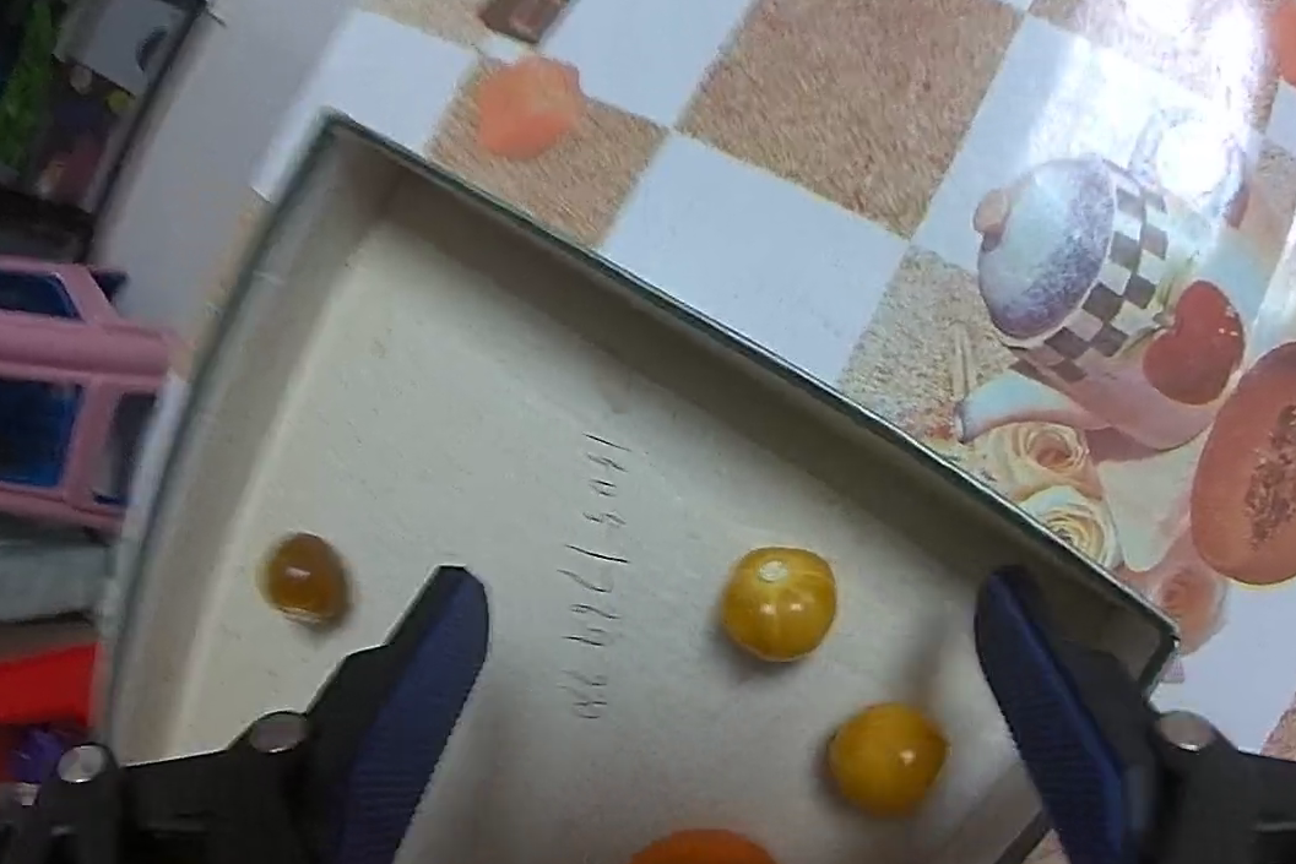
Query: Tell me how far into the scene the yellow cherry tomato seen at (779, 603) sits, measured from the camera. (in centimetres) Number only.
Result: 13.1
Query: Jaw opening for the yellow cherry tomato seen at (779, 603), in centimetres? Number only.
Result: 2.1
